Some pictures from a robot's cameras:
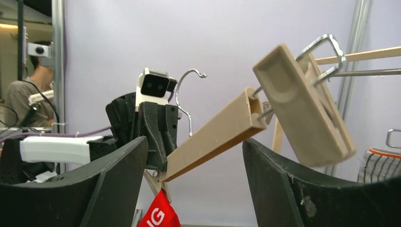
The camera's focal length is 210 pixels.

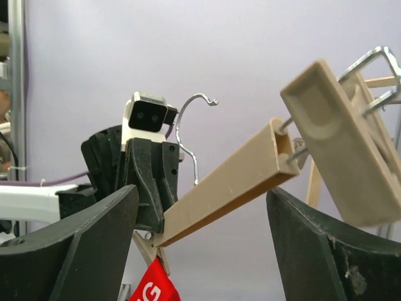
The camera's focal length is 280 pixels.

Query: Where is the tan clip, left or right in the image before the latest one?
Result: right
